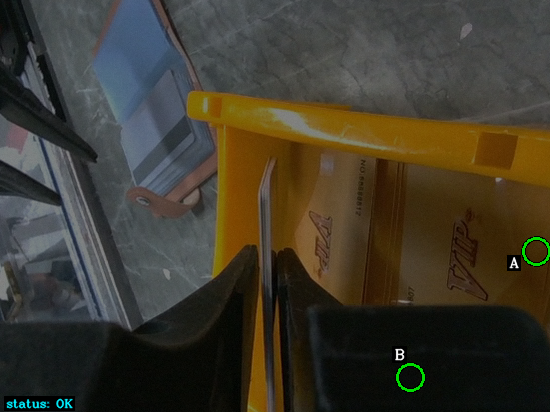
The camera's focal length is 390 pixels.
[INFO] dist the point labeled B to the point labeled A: 12.5 centimeters
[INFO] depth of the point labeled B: 3.0 centimeters
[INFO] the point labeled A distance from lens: 12.9 centimeters
